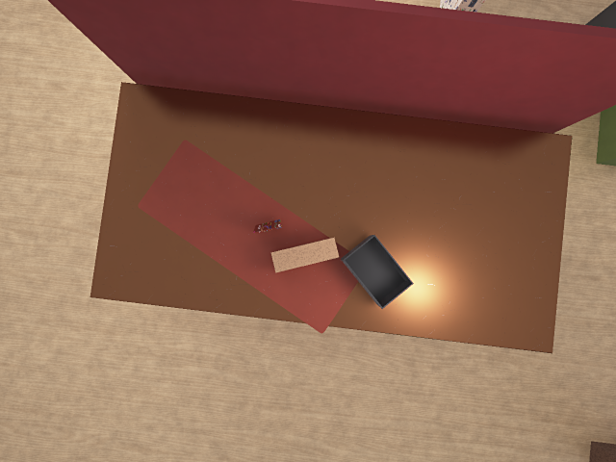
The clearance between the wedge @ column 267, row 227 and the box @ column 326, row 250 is 6.7 cm.
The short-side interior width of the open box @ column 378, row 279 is 10.9 cm.
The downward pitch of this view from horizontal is 88 degrees.
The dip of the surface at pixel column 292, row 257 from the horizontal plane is 0 degrees.
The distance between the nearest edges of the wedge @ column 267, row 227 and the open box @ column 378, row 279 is 20.3 cm.
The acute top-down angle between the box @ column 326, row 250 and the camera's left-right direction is 14 degrees.
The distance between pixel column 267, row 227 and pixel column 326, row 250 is 18.5 cm.
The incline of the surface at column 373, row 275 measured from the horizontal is 0 degrees.
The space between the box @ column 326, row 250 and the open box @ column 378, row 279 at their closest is 1.2 cm.
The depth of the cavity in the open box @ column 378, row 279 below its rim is 7.3 cm.
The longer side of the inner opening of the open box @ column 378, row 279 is 17.1 cm.
